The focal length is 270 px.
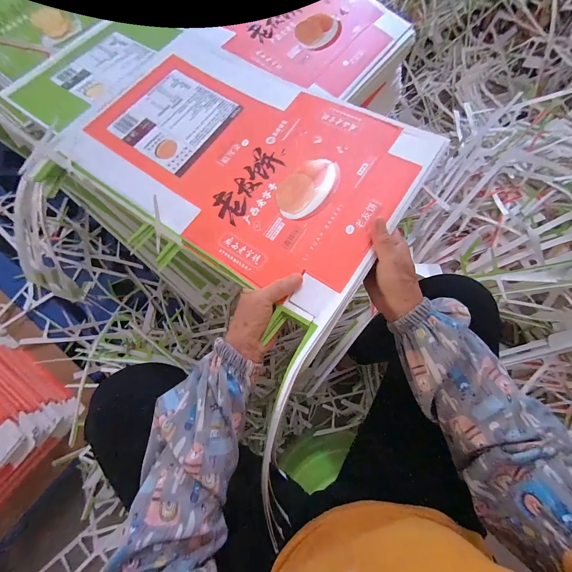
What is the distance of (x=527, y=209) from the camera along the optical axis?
504 mm

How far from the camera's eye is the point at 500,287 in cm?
47.3

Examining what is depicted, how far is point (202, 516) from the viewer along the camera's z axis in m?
0.260

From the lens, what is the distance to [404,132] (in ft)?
1.243

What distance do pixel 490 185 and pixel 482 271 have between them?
7.77 inches

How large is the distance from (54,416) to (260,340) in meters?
0.527

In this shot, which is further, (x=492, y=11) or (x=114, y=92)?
(x=492, y=11)

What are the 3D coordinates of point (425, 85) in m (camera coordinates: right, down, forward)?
(0.512, -0.735, 0.989)

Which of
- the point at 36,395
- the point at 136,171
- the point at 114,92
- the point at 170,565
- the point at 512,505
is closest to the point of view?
the point at 170,565

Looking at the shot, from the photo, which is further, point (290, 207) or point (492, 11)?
point (492, 11)

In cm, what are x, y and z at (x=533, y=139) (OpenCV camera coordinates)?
(51.0, -30.2, 55.6)

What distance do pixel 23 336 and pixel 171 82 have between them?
0.665m

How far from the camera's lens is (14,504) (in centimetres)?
69.4

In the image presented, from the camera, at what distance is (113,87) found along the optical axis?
45.4cm

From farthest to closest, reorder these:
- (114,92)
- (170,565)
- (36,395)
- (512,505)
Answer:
1. (36,395)
2. (114,92)
3. (512,505)
4. (170,565)

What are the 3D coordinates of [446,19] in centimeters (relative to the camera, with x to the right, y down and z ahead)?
(55.1, -91.7, 92.6)

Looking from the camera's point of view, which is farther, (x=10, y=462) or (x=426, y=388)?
(x=10, y=462)

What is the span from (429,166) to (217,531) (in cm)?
49.2

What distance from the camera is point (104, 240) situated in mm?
700

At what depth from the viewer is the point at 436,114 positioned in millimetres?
1004

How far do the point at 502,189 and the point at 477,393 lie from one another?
0.466 m

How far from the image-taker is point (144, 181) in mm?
387

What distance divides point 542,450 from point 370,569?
20.0cm
